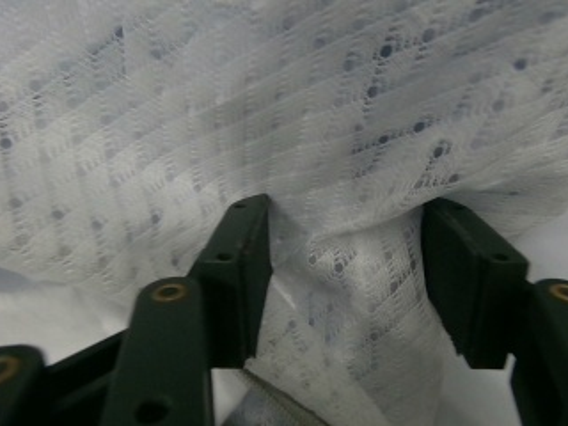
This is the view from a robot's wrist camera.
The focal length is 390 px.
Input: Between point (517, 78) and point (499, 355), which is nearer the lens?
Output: Point (499, 355)
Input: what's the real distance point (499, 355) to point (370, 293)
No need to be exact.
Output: 36 mm
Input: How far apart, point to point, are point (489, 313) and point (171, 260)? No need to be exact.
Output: 95 mm
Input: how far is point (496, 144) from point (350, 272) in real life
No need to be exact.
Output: 49 mm
